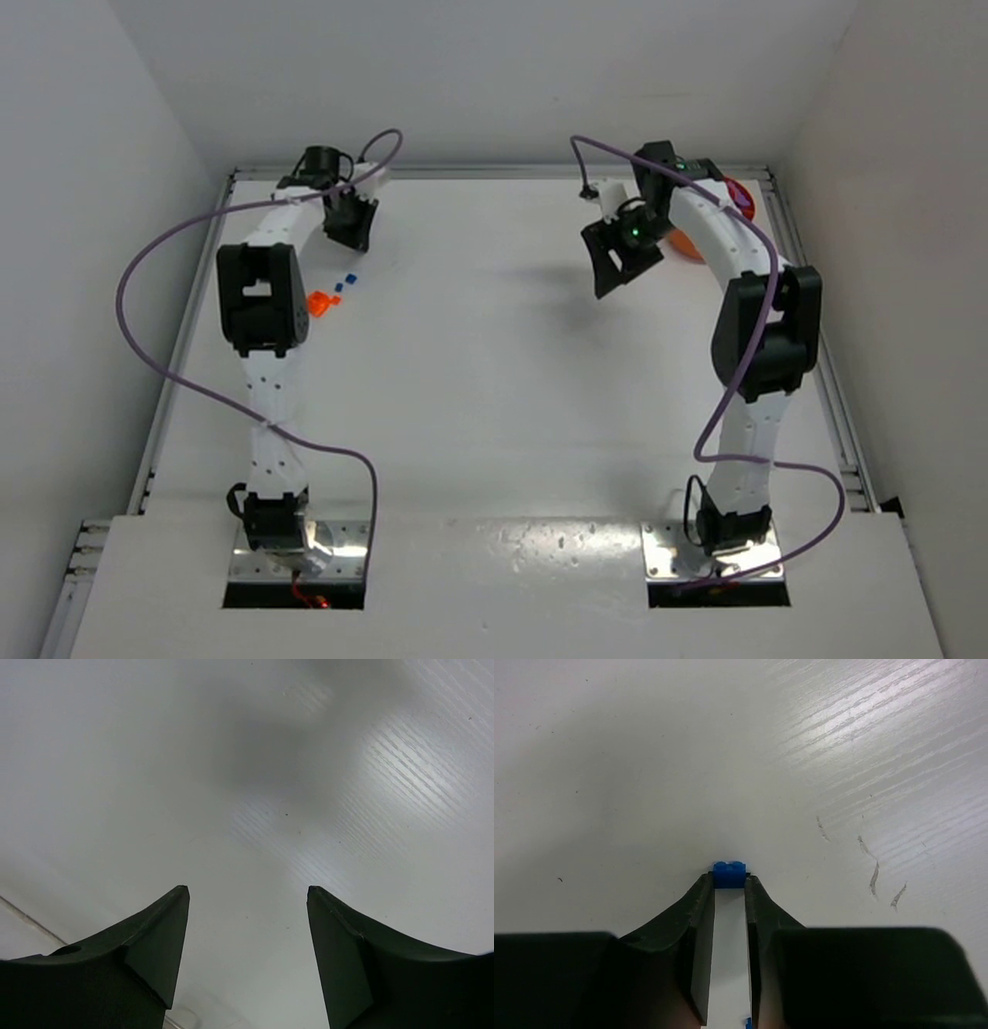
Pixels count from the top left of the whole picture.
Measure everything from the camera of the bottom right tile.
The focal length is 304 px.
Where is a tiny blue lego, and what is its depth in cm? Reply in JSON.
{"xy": [729, 872], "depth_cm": 14.4}
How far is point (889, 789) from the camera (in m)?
0.137
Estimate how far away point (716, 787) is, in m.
0.136
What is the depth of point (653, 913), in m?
0.156
